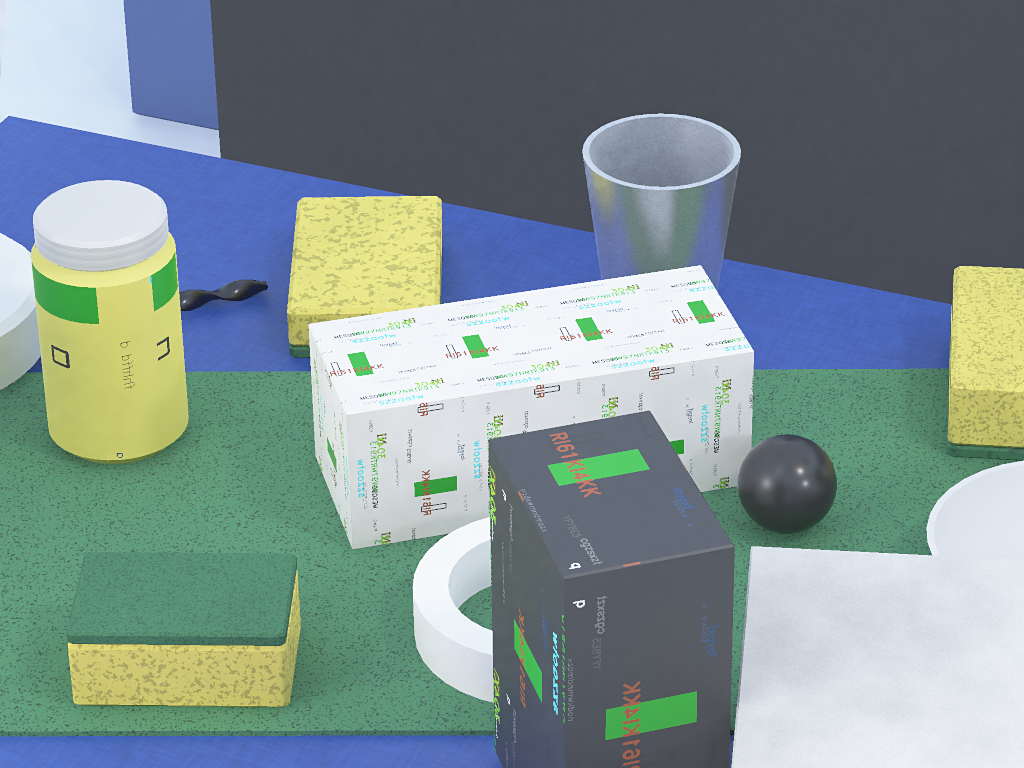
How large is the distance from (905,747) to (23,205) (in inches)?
26.45

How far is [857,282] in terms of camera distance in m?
1.973

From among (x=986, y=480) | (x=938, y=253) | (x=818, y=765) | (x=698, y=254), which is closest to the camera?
(x=818, y=765)

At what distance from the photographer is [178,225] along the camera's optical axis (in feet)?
5.682

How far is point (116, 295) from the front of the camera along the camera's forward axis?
4.904 feet

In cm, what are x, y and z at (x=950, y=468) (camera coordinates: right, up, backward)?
(19.4, -3.7, -153.5)

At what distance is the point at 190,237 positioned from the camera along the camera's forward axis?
67.78 inches

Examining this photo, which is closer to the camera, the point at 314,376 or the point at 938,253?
the point at 314,376

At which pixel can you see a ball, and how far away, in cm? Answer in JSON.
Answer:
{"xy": [787, 484], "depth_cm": 146.7}

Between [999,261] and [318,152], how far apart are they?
422mm

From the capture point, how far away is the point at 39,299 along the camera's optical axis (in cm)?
151.3

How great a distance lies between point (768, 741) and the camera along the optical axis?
4.113 feet

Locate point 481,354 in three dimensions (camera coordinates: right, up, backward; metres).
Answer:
(-0.013, 0.013, -1.488)

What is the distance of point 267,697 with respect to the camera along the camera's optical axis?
1393mm

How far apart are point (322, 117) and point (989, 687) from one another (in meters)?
0.880

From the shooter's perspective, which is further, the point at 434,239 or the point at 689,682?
the point at 434,239

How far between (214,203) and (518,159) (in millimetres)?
317

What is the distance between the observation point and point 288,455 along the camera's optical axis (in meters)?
1.552
